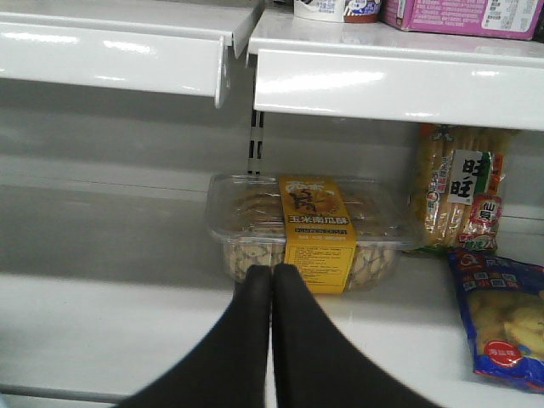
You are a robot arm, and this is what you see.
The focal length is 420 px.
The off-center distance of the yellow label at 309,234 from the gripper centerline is 0.041m to the right.
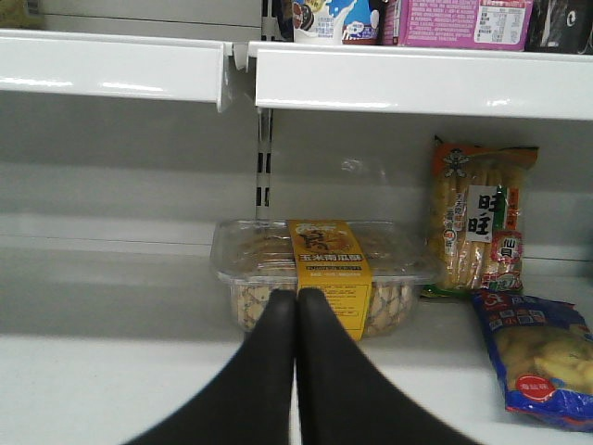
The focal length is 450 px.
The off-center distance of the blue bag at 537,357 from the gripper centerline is 0.228m to the right.
